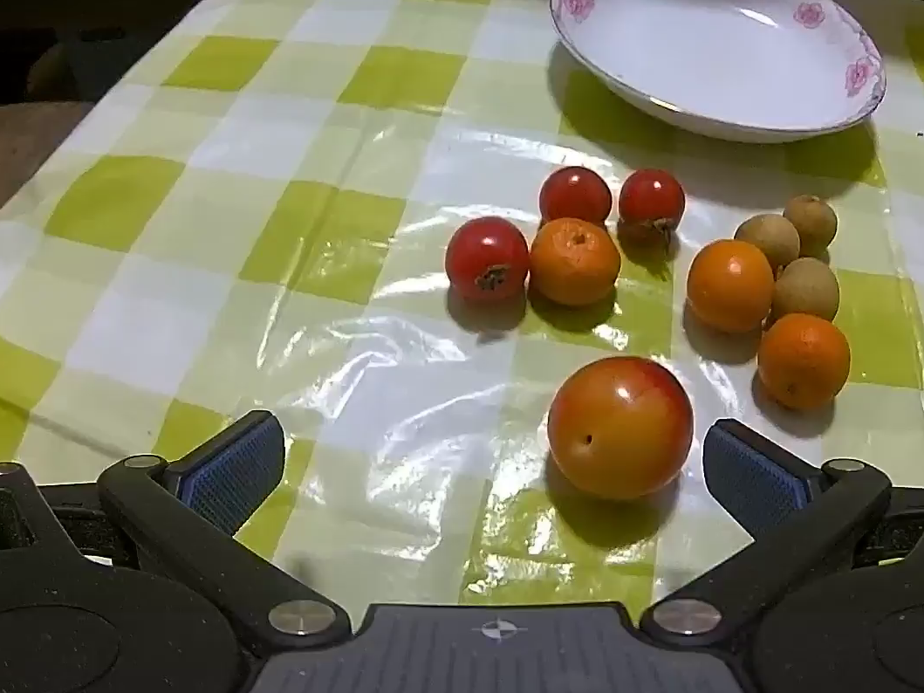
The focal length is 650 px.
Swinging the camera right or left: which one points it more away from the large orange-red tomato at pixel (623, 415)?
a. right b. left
b
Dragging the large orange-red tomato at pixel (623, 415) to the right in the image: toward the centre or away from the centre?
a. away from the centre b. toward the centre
a
